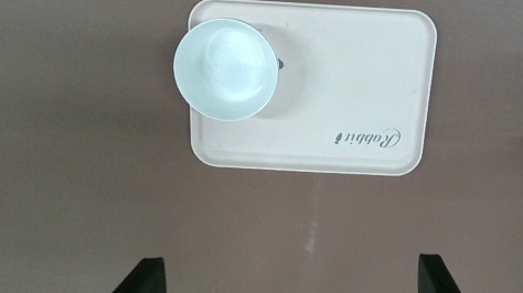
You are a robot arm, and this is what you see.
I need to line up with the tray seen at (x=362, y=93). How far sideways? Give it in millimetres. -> 63 millimetres to the right
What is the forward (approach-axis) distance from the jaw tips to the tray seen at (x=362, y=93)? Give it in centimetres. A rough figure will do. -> around 39 centimetres
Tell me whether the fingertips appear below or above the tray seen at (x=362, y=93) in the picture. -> below
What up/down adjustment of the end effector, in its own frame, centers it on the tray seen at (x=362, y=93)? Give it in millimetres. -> 41 millimetres up
